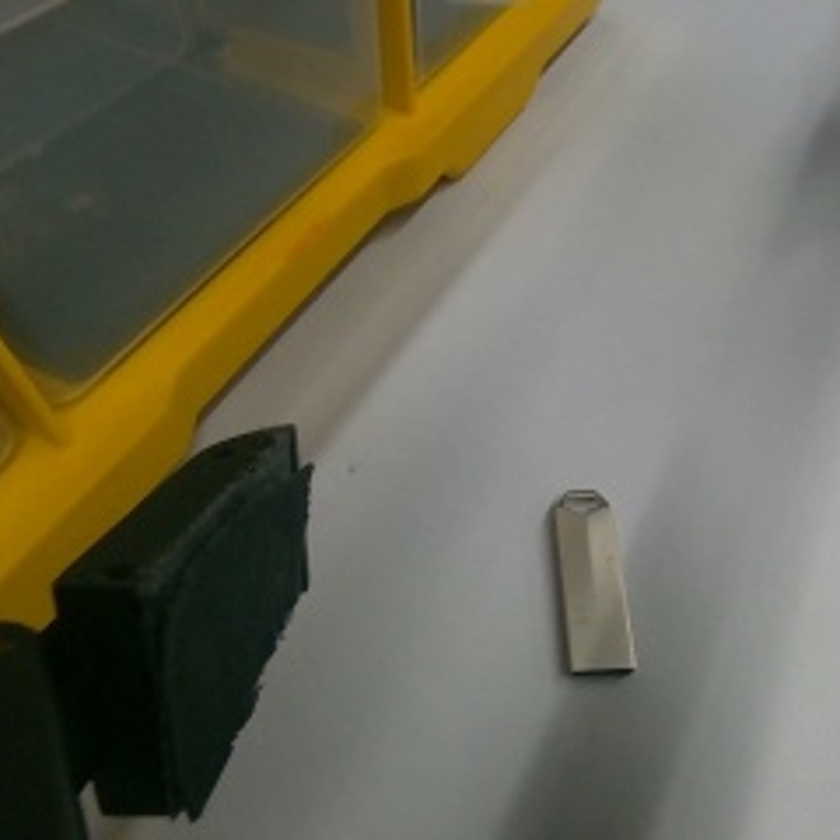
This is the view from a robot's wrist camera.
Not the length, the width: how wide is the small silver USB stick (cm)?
1.2
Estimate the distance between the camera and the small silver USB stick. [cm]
15.6
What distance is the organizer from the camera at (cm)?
15.9
